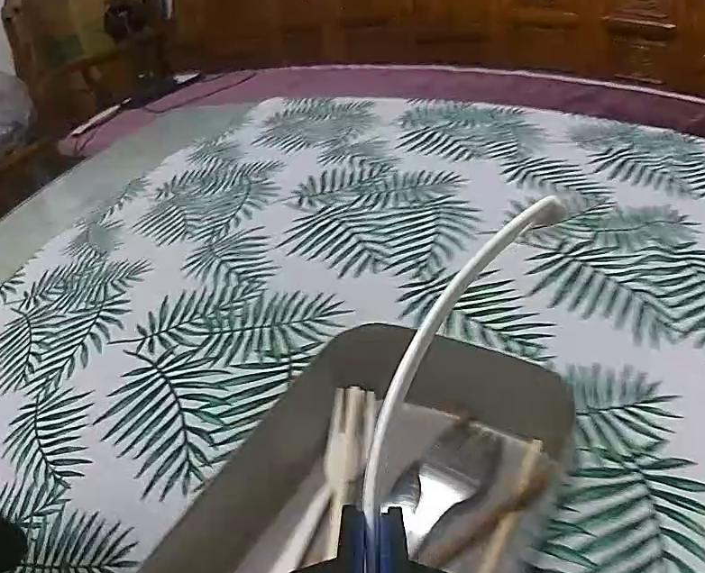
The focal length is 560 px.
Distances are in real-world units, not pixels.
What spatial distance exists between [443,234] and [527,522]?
25.6 cm

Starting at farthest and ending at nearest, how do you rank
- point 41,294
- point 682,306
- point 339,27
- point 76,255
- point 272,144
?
point 339,27 > point 272,144 > point 76,255 > point 41,294 > point 682,306

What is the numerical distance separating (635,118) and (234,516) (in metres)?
0.974

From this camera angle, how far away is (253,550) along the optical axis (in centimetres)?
23.5

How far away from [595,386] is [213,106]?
82.4 centimetres

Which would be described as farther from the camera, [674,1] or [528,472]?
[674,1]

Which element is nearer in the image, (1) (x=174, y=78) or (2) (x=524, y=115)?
(2) (x=524, y=115)

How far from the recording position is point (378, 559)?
0.101 m

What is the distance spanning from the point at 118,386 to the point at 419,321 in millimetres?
209

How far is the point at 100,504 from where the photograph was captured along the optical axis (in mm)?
276

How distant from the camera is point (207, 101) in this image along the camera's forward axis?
1.425 m

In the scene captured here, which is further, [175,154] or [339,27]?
[339,27]

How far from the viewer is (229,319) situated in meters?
0.393

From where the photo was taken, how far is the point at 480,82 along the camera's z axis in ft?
3.754

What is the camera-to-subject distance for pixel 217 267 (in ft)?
1.474

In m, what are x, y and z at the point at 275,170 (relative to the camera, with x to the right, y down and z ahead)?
(-0.085, -0.130, 0.605)

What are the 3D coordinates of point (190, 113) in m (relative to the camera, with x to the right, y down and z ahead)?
(-0.282, -0.312, 0.922)

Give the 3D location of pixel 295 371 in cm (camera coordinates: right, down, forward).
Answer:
(-3.5, 5.1, 33.5)

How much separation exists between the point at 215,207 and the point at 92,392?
25.8 centimetres

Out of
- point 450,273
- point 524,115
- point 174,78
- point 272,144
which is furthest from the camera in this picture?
point 174,78

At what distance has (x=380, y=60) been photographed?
142.9cm

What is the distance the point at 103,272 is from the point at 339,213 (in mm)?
232

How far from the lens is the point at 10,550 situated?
123mm
